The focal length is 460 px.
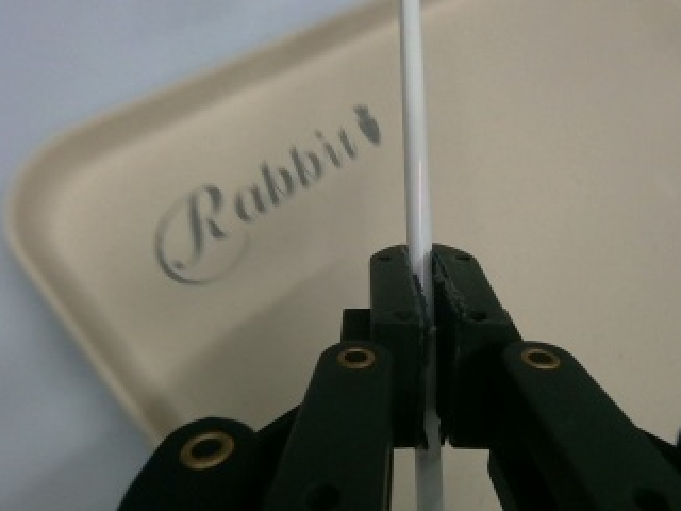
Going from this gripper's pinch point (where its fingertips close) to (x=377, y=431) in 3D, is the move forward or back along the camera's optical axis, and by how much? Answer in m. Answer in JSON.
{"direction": "back", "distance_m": 0.056}

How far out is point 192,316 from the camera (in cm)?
15.0

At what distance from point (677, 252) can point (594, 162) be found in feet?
0.172

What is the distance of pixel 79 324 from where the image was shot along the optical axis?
135 mm

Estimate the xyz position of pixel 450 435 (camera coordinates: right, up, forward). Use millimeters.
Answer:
(19, -31, 78)

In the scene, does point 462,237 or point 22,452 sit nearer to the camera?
point 22,452

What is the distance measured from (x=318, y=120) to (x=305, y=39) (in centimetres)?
3.8

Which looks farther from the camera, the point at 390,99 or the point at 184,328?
the point at 390,99

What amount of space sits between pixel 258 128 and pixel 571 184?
135 millimetres

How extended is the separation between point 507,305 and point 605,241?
0.189 feet

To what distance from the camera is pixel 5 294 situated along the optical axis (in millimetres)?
149

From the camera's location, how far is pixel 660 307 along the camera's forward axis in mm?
171

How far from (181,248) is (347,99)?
9.5cm

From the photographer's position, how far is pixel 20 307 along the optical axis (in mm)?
147

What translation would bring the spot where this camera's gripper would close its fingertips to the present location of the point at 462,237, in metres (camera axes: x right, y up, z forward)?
(0.028, 0.015, 0.063)

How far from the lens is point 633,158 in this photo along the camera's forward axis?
20.6 centimetres

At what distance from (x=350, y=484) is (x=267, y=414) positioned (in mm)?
95

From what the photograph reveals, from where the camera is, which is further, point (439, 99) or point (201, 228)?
point (439, 99)

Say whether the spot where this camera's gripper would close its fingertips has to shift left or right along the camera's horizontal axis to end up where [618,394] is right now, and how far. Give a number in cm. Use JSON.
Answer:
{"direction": "right", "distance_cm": 7.7}

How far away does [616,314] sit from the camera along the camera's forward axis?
0.548 ft

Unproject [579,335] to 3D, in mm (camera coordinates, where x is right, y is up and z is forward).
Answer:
(87, -29, 161)

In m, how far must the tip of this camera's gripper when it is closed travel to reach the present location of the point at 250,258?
0.070

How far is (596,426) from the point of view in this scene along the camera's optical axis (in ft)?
0.175

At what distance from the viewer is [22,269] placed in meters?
0.153

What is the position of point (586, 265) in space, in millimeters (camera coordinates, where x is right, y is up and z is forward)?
(98, -4, 176)

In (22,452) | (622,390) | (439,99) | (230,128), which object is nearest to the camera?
(22,452)

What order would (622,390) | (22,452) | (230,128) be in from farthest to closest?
(230,128) → (622,390) → (22,452)
